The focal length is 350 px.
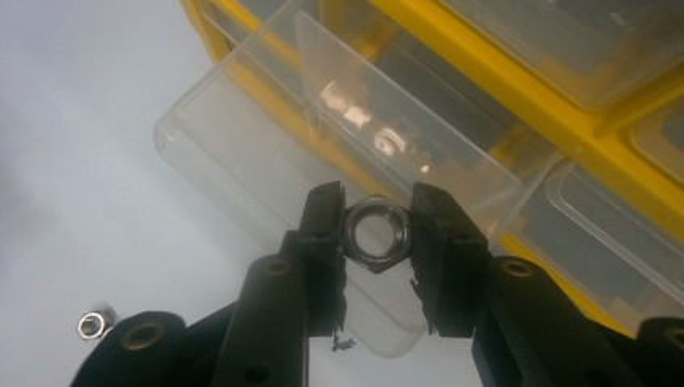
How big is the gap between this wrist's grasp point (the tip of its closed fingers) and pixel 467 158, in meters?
0.056

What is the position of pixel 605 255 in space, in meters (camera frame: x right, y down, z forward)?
(0.124, 0.029, 0.163)

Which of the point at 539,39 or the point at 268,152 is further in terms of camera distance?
the point at 268,152

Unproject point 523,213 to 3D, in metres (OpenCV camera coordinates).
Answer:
(0.097, 0.011, 0.186)

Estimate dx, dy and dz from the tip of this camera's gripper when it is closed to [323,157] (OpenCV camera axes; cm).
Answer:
(-2.5, -3.9, 21.2)

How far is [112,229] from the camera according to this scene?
1.020 feet

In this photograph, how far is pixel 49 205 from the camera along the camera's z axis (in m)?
0.314

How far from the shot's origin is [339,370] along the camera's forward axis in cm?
29.1

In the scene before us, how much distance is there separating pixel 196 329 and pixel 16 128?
39.7 cm

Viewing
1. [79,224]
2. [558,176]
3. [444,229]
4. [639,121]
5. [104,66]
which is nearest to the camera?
[444,229]

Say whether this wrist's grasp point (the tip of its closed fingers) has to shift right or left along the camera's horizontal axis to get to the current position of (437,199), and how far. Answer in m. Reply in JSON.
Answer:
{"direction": "right", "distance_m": 0.018}

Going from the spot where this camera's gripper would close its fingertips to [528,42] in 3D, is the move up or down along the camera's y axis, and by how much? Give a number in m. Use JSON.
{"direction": "up", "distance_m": 0.057}

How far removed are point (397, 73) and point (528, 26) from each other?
130 millimetres

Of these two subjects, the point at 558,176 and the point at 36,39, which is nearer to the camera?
the point at 558,176

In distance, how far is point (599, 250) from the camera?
0.164m

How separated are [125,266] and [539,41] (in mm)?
336

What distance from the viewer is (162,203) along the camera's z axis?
0.319m

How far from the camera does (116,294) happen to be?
11.70 inches

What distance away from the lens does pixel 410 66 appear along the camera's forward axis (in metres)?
0.239

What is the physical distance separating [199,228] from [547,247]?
27.1cm

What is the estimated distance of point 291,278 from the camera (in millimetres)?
71

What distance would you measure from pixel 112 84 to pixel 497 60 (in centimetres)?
36.7

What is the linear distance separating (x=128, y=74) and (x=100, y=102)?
3.8 centimetres

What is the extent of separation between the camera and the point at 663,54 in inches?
3.78

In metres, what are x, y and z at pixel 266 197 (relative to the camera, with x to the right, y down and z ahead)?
(-0.069, 0.004, 0.325)

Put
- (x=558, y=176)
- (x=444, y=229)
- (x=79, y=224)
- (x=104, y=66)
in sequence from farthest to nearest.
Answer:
(x=104, y=66)
(x=79, y=224)
(x=558, y=176)
(x=444, y=229)

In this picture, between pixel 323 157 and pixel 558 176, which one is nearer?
pixel 558 176
